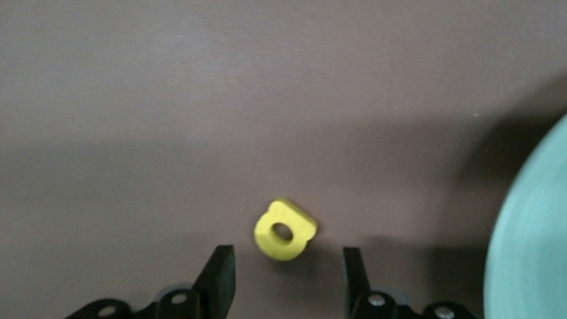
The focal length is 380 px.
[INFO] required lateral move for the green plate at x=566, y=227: right
